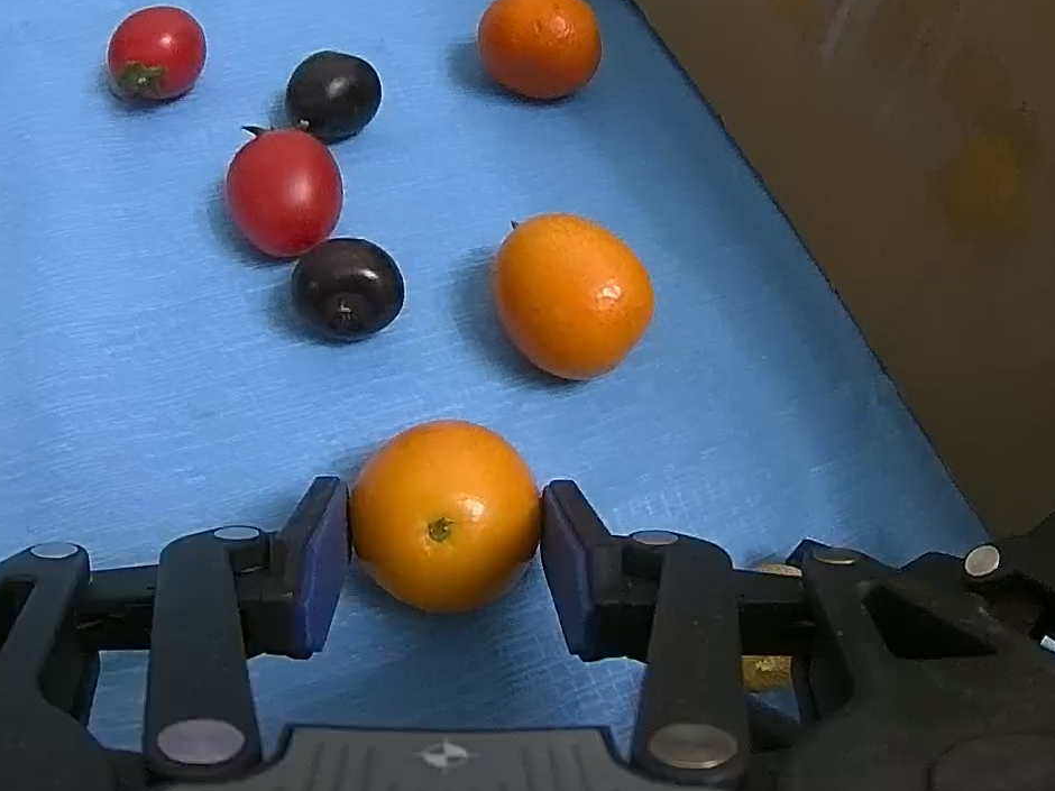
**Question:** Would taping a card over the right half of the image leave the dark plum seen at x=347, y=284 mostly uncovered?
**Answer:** yes

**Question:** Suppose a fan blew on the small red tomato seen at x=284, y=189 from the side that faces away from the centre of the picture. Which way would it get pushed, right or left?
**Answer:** right

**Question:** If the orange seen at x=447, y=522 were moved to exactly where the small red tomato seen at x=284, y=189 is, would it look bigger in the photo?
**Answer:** no

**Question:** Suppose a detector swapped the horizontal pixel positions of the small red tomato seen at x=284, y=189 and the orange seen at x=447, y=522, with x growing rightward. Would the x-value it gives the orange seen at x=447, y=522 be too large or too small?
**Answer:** too small

